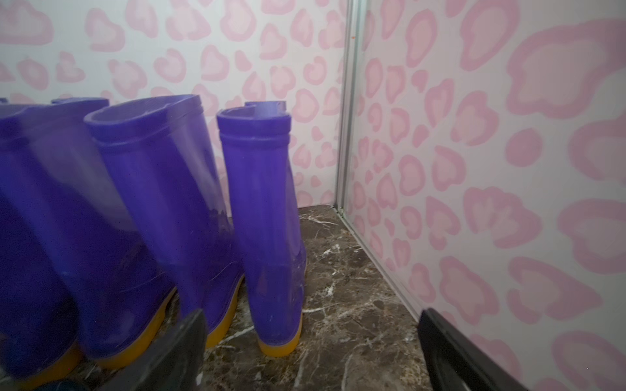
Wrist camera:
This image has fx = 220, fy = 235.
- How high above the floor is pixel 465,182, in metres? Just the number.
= 0.181
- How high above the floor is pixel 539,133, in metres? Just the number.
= 0.254
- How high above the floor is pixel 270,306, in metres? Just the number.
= 0.086
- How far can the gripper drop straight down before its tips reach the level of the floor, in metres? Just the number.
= 0.207
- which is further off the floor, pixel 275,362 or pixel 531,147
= pixel 531,147
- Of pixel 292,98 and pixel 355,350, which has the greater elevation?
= pixel 292,98
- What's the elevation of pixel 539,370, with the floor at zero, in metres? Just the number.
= 0.031
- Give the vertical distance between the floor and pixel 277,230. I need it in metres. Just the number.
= 0.192
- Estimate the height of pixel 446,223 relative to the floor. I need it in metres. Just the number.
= 0.113
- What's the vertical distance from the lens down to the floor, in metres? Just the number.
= 0.295
